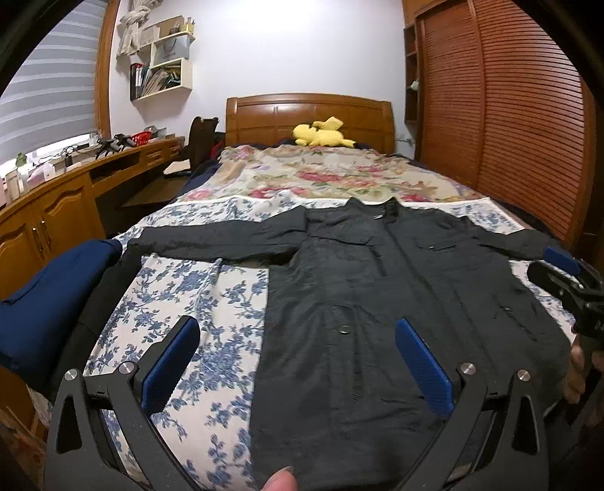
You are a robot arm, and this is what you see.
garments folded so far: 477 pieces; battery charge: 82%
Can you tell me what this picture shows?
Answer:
A dark long-sleeved garment is spread out on a bed with floral covers in a bedroom with wooden furniture, with black and blue gripper jaws in the foreground.
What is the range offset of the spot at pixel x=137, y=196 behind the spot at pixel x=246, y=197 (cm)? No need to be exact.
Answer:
40 cm.
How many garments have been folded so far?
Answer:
So far, 477 garments have been folded.
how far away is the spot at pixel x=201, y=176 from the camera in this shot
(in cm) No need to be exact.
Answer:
107 cm.
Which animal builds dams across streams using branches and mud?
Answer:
Beavers build dams across streams using branches and mud.
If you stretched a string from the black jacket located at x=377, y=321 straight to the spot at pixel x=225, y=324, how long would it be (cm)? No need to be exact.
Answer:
20 cm.
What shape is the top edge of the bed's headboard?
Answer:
A gentle arch
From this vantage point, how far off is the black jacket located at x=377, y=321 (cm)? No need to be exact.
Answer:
28 cm.
